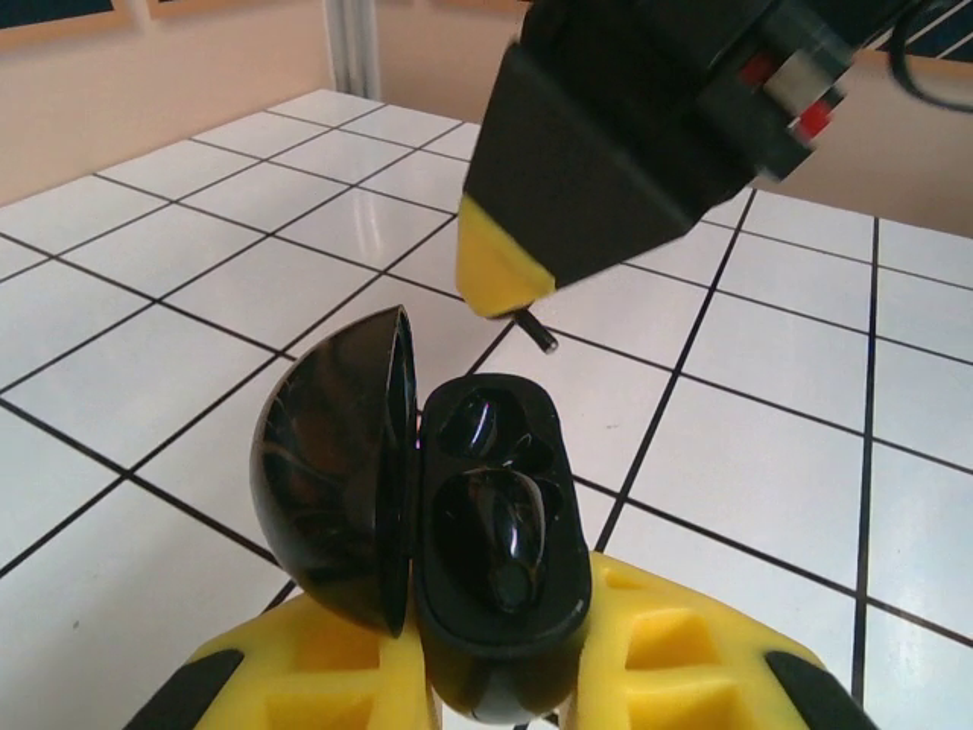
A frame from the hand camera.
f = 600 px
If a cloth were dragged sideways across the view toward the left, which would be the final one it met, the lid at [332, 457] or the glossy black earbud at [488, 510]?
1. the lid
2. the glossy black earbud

1

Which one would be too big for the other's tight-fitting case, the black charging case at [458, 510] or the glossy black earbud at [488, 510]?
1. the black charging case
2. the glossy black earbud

1

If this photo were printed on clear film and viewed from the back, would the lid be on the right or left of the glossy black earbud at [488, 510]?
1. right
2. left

1

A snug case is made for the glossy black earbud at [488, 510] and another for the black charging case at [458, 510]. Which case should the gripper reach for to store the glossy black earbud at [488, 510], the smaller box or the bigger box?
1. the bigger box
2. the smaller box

2

